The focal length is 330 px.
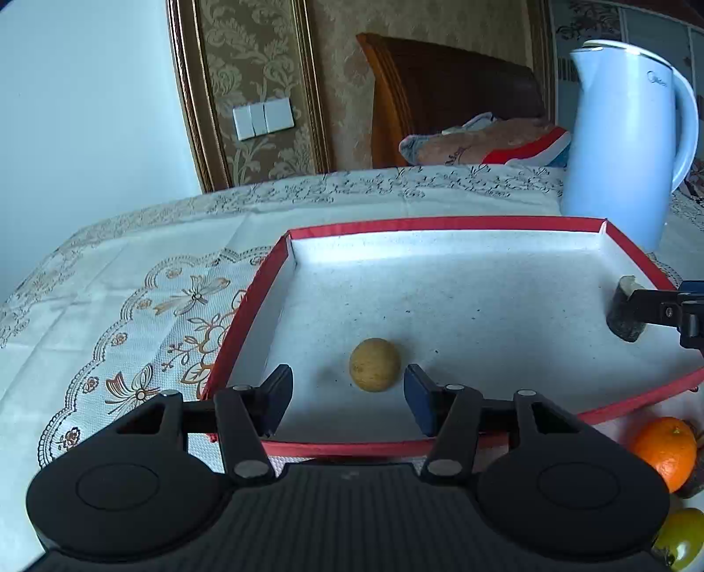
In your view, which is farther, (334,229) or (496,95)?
(496,95)

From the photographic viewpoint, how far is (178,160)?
71.4cm

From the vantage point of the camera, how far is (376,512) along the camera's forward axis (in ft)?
0.158

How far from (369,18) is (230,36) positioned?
58.7 centimetres

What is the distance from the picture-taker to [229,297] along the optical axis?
27.5 cm

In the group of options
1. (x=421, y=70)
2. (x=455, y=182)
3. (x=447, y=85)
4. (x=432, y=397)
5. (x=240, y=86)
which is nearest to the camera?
(x=432, y=397)

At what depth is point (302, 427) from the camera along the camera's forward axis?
165mm

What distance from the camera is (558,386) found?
162mm

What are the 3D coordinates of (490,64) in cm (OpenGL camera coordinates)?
(78.6, 126.7, -138.2)

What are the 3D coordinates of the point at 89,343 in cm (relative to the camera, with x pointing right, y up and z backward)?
(-24.7, -4.8, -23.9)

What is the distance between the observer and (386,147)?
1.087 meters

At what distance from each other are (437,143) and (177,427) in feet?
3.569

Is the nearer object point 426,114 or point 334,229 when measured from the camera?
point 334,229

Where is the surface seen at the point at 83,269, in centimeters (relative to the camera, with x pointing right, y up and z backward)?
(-39.6, 3.5, -37.4)

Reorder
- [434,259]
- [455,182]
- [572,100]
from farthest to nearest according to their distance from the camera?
[572,100] → [455,182] → [434,259]

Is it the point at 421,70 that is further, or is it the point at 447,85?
the point at 447,85

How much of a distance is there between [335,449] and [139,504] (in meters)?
0.094

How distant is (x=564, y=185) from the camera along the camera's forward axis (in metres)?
0.338

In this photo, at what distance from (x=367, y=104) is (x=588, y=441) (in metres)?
1.237

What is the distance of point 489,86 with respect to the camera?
137.6cm

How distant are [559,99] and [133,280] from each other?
3844 mm

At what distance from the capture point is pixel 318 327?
0.229 meters

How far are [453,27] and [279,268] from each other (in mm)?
1699
